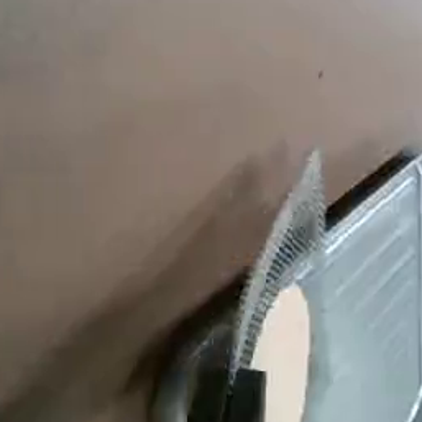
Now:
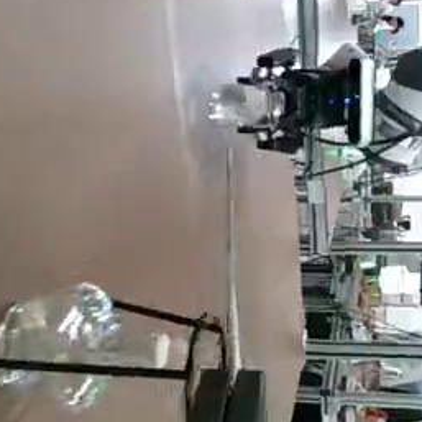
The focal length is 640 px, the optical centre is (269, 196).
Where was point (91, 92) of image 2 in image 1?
out of view
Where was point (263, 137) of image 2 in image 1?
out of view
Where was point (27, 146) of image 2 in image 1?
out of view
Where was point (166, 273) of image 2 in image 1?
out of view
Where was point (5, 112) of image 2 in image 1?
out of view
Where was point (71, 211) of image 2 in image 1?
out of view
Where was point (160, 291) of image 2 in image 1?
out of view
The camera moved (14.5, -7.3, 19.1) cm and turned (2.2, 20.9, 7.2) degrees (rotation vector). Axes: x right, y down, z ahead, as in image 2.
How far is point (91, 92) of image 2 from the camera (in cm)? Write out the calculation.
Match in image 1: out of view, so can't triangulate
Depth by eye ≈ 51.0 cm
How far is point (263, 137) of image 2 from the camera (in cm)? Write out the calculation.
Match in image 1: out of view, so can't triangulate
Depth by eye ≈ 82.4 cm
